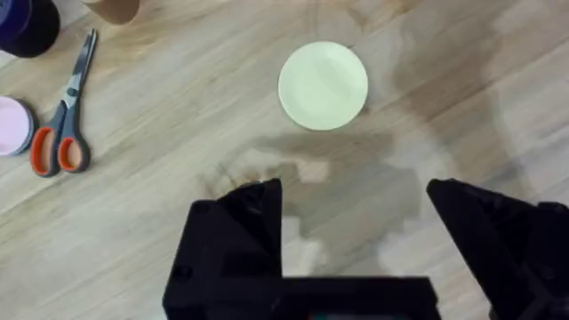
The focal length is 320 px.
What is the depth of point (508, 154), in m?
0.408
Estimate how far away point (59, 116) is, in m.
0.437
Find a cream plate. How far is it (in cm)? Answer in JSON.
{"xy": [324, 86], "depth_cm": 42.0}
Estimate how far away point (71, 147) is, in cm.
44.1
